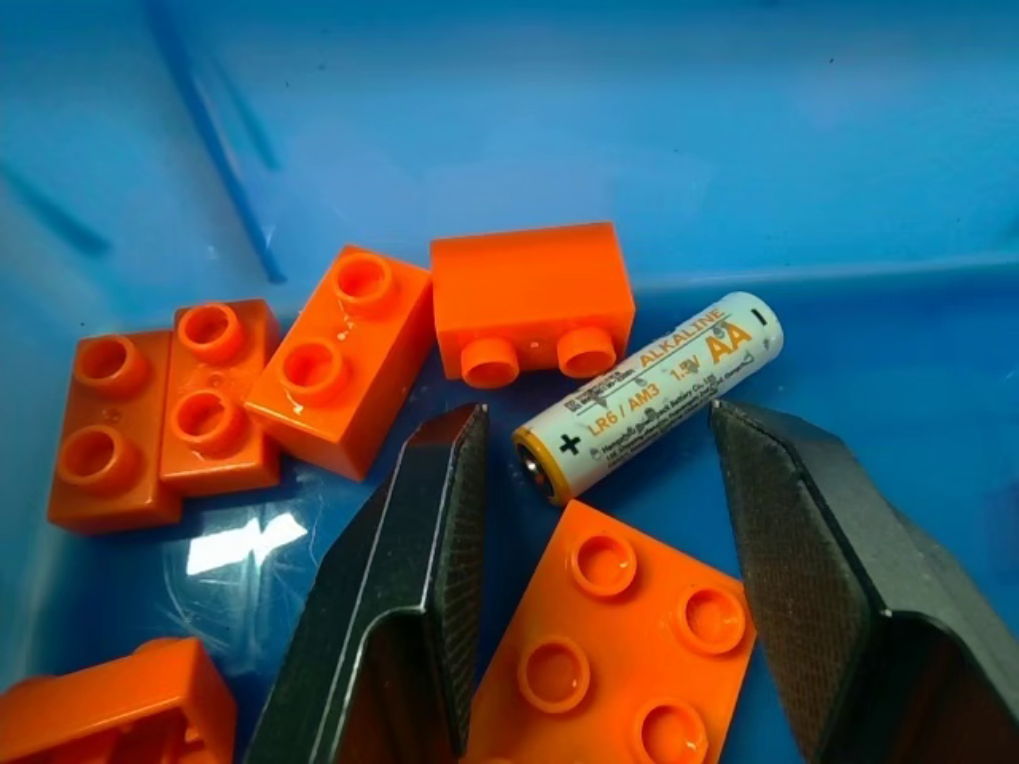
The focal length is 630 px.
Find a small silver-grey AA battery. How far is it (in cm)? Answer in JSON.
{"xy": [648, 395], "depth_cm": 10.0}
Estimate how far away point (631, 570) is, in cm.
8.8
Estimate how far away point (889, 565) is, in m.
0.06
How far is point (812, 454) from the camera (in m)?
0.08
